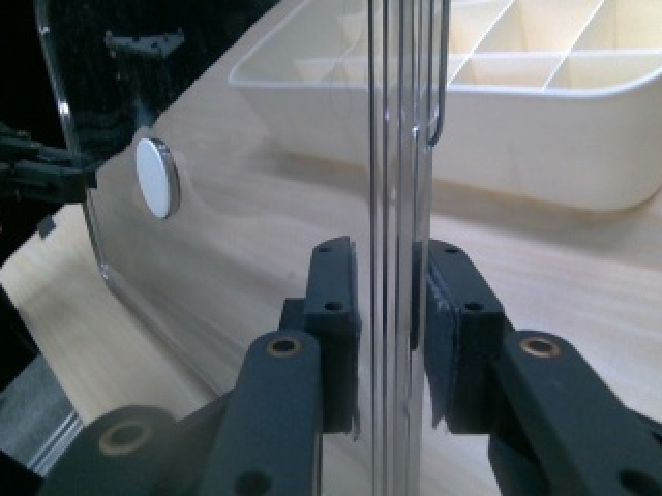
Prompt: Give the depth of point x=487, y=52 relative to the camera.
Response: 10.6 inches

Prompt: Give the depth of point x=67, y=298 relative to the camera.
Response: 16.1 inches

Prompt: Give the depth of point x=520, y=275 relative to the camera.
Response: 8.4 inches

